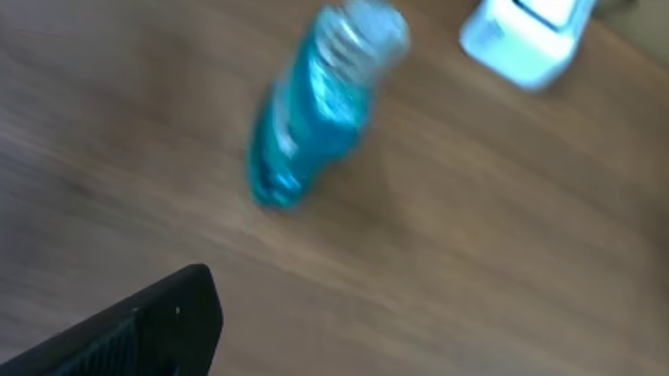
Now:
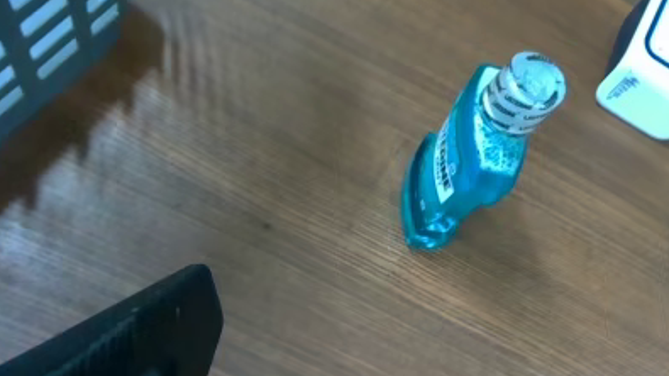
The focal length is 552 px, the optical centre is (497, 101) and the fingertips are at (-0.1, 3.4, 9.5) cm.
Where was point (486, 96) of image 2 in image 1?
[322, 41]
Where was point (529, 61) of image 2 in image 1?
[365, 3]
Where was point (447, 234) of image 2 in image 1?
[299, 189]
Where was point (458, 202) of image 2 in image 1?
[301, 154]
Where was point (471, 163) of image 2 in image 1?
[311, 112]
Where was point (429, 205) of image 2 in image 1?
[274, 159]
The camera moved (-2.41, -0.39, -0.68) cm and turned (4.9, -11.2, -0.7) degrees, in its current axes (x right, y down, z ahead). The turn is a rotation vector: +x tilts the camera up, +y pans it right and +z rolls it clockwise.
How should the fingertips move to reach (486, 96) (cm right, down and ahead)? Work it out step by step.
Match in image 1: (322, 41)
Lens distortion: small
Corrected for the turn = (322, 41) rotated by (-4.9, 11.2, 0.7) degrees = (436, 89)
Shift in x = 436 − 486 = -50 px
Pixels from centre = 436 − 497 = -61 px
Depth = (focal length × move right − pixels from centre × move ahead) / shift = (552 × (-2.41) − (-61) × (-0.68)) / (-50) = (-1330.32 − 41.48) / (-50) = -1371.8 / (-50) = 27.4 cm
Right of the camera = (x − centre x) × depth / focal length = (486 − 497) × 27.4 / 552 = -0.5 cm
Down from the camera = (y − centre y) × depth / focal length = (96 − 101) × 27.4 / 552 = -0.2 cm
Offset = (right, down, depth) − fingertips = (-0.5, -0.2, 27.4) − (-0.1, 3.4, 9.5) = (-0.4, -3.6, 17.9) cm
Would closing now pinch that exact spot? no
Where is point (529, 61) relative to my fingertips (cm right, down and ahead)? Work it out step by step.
Match in image 1: (365, 3)
Lens distortion: small
Corrected for the turn = (365, 3) rotated by (-4.9, 11.2, 0.7) degrees = (477, 52)
Shift in x = 477 − 529 = -52 px
Pixels from centre = 477 − 497 = -20 px
Depth = (focal length × move right − pixels from centre × move ahead) / shift = (552 × (-2.41) − (-20) × (-0.68)) / (-52) = (-1330.32 − 13.6) / (-52) = -1343.92 / (-52) = 25.8 cm
Right of the camera = (x − centre x) × depth / focal length = (529 − 497) × 25.8 / 552 = 1.5 cm
Down from the camera = (y − centre y) × depth / focal length = (61 − 101) × 25.8 / 552 = -1.9 cm
Offset = (right, down, depth) − fingertips = (1.5, -1.9, 25.8) − (-0.1, 3.4, 9.5) = (1.6, -5.3, 16.3) cm
Would closing now pinch that exact spot? no
